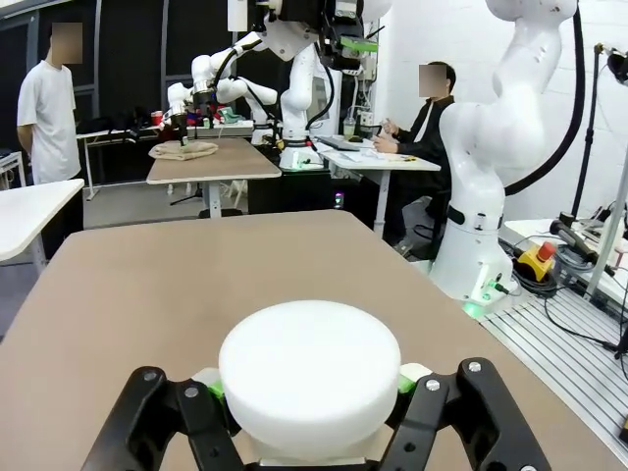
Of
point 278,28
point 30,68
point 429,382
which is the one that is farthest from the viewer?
point 30,68

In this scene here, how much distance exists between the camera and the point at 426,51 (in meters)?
3.349

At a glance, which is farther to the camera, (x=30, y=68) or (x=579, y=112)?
(x=30, y=68)

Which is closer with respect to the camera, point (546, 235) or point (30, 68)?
point (546, 235)

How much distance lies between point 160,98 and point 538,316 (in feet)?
14.994

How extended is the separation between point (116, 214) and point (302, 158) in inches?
94.95

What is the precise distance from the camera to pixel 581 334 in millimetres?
575

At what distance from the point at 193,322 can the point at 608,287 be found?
90.9 cm

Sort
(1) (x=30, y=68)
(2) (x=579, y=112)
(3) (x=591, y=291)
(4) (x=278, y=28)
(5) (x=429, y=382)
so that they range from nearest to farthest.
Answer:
(5) (x=429, y=382), (4) (x=278, y=28), (2) (x=579, y=112), (3) (x=591, y=291), (1) (x=30, y=68)

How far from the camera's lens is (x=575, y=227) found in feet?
3.393

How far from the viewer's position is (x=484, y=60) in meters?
2.632

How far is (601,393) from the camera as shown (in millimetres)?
418

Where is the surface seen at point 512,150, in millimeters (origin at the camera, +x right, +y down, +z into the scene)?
(332, -152, 511)

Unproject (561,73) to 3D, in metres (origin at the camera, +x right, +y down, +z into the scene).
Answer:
(1.832, -1.244, 1.928)

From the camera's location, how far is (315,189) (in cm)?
184.2

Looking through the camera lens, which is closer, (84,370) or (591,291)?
(84,370)

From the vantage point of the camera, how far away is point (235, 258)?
0.540 metres

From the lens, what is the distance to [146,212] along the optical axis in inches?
126.84

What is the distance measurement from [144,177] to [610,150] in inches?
186.94

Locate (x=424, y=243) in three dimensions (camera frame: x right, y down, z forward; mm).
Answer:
(855, 10, 2620)

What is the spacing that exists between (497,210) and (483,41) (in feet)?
9.480

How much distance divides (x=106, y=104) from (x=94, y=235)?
4.245 metres

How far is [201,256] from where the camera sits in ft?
1.770
